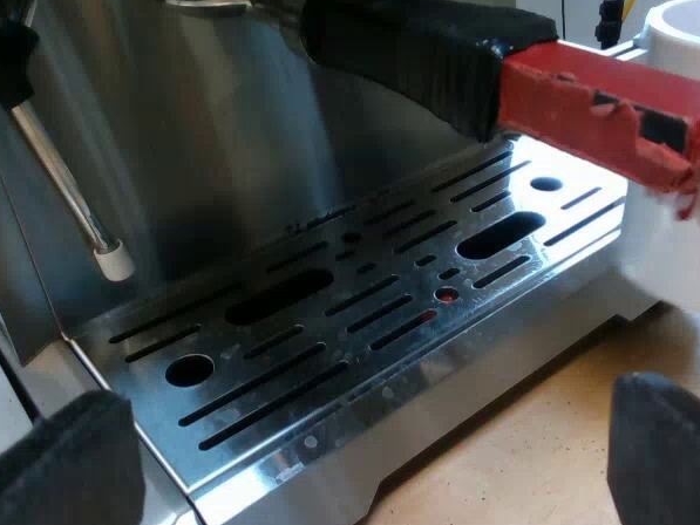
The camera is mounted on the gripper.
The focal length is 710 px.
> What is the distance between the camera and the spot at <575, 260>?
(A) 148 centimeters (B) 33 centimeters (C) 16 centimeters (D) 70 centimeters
B
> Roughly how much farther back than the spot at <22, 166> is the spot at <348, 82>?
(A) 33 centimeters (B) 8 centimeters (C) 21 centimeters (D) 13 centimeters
B
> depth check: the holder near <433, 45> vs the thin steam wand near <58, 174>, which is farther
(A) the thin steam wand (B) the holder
A
